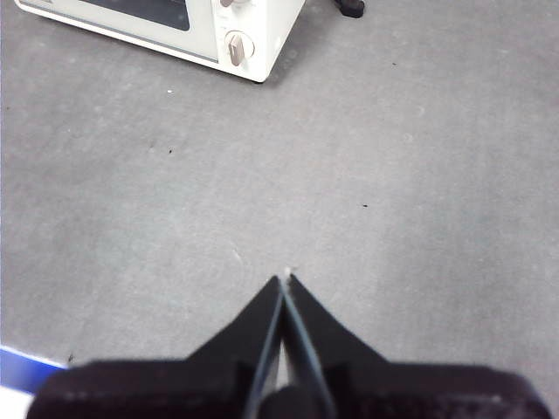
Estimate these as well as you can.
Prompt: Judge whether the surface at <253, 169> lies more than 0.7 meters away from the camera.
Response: no

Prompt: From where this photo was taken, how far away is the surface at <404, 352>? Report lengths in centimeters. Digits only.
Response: 40

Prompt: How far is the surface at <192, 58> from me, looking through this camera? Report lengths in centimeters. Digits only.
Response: 51

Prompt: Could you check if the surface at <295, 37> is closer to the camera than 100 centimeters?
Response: yes

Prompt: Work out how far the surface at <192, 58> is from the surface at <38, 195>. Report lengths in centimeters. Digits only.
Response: 25

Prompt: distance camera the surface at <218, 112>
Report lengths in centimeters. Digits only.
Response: 52

